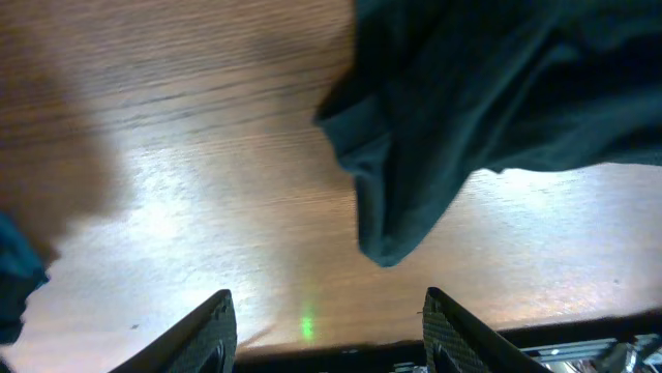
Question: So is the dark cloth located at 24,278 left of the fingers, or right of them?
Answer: From what I can see, left.

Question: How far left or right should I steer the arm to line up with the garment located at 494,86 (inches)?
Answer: 3.2 in right.

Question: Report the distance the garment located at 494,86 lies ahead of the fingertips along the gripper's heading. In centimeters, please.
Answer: Approximately 9.7 cm.

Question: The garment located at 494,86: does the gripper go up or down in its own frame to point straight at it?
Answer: To aim directly at the garment located at 494,86, the end effector must shift, in its own frame, up.

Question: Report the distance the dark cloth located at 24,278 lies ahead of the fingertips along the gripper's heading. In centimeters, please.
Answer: About 9.7 cm.

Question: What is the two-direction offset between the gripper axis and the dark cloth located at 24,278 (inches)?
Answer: The gripper should go 7.9 in left and 3.0 in down.

